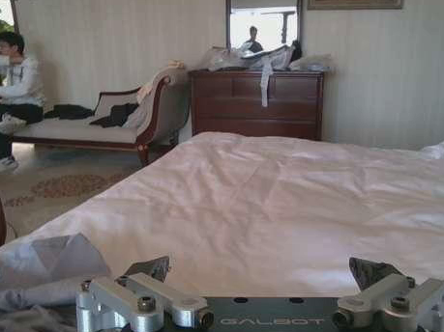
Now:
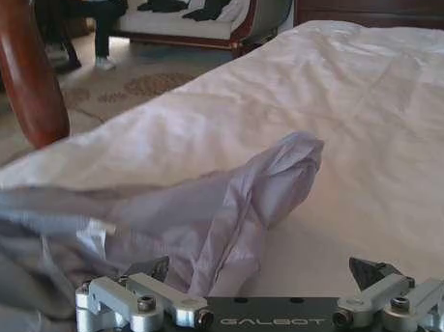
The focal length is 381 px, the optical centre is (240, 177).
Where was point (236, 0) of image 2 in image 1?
[140, 110]
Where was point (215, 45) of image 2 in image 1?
[121, 148]
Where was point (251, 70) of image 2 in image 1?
[156, 178]
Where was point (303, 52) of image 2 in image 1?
[196, 160]
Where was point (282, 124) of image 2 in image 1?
[180, 217]
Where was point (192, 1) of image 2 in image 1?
[99, 109]
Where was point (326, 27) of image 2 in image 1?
[215, 138]
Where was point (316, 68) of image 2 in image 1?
[205, 173]
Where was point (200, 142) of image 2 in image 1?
[122, 235]
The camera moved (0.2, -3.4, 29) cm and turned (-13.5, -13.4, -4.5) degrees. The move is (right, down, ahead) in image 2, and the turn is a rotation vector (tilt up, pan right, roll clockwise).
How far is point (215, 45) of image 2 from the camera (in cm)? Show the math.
In image 1: (121, 148)
Lens distortion: small
Without the rotation = (121, 148) rotated by (13.5, 13.4, 4.5) degrees = (217, 51)
Parallax in y = 51 − 45 = 6 px, too small to triangulate
Depth ≈ 311.6 cm
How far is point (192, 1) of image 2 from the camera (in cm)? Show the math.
In image 1: (99, 109)
Lens distortion: small
Without the rotation = (99, 109) rotated by (13.5, 13.4, 4.5) degrees = (197, 9)
Parallax in y = 9 − 1 = 8 px, too small to triangulate
Depth ≈ 369.8 cm
